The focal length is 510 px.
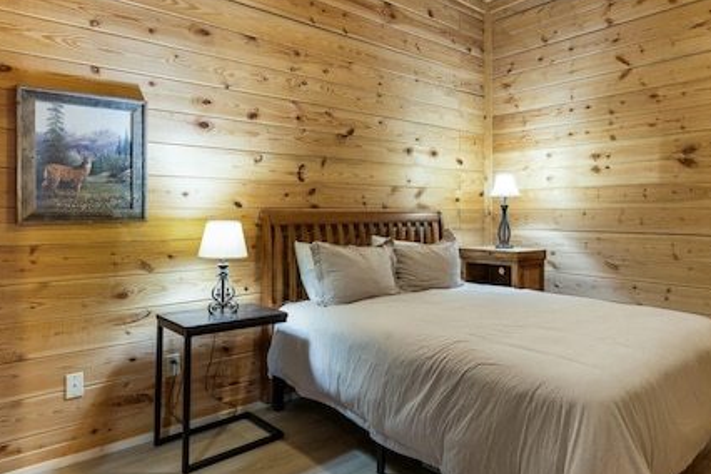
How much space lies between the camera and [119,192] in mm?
2659

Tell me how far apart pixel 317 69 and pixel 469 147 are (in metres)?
1.63

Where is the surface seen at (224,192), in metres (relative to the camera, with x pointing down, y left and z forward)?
(-0.26, 0.73, 3.03)

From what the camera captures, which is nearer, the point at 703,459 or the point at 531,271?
the point at 703,459

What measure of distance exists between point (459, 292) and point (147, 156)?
1.91 metres

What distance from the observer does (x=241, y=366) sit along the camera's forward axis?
3.14m

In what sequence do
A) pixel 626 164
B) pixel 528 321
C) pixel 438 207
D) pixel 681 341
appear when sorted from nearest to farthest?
pixel 681 341 < pixel 528 321 < pixel 626 164 < pixel 438 207

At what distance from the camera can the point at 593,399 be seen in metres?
1.51

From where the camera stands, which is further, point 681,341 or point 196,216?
point 196,216

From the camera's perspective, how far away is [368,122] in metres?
3.64

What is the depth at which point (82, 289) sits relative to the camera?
2.63m

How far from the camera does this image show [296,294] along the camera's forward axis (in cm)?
328

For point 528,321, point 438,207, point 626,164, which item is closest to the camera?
point 528,321

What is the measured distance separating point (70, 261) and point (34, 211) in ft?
0.92

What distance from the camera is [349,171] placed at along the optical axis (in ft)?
11.7

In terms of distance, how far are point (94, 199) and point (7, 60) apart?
27.2 inches

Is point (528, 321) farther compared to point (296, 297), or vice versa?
point (296, 297)

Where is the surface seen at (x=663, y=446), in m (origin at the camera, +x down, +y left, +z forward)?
(0.68, -1.01, 1.62)

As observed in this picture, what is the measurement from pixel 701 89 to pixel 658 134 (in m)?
0.38

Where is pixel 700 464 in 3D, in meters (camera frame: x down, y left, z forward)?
(1.04, -1.57, 2.24)

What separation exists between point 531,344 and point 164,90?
2228 millimetres

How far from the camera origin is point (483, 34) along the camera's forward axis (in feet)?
14.5

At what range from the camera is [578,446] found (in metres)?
1.48
